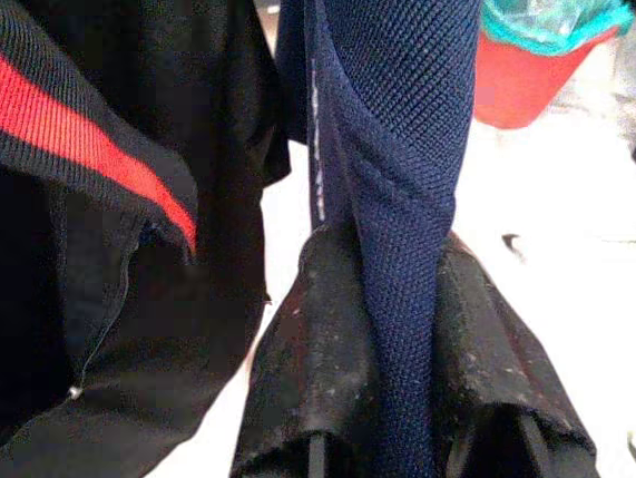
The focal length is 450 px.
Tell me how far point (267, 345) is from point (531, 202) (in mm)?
1025

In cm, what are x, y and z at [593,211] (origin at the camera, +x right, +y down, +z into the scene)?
(59.2, -6.0, 95.9)

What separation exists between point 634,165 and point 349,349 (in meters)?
1.22

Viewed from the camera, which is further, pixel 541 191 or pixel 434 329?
pixel 541 191

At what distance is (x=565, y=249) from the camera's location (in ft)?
2.99

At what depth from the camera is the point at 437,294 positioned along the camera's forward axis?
64 mm

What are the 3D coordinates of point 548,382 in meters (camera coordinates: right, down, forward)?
(0.030, 0.019, 0.057)

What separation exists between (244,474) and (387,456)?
0.79 inches

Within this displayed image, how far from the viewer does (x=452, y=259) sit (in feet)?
0.22

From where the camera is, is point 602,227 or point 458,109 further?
point 602,227

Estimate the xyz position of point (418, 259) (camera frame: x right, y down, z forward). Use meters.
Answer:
(0.014, 0.003, 0.063)

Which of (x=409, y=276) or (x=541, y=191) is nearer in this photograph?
(x=409, y=276)

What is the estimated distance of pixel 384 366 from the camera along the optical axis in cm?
6.1

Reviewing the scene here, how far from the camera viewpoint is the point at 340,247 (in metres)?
0.07

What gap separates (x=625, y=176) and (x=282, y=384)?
3.906 feet

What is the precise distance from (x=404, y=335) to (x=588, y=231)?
1.03 metres

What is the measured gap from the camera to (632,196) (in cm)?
97.9

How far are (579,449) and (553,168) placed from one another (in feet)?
3.61

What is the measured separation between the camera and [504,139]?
1.06m

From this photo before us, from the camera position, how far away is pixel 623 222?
94.6 cm

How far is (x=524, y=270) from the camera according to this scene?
2.908ft
